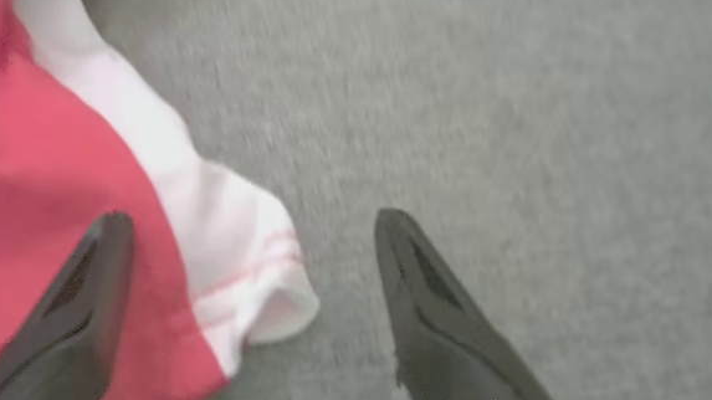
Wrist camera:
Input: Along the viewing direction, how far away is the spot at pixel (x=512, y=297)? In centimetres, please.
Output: ~12.5cm
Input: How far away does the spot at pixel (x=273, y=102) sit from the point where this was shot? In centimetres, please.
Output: ~14.1cm
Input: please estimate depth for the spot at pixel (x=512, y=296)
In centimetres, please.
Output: ~12.5cm
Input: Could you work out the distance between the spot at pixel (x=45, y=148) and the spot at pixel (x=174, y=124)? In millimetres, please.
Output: ~26mm
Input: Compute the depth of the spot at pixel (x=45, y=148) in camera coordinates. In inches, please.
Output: ~4.1in
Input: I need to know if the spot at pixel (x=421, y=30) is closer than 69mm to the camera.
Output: nope
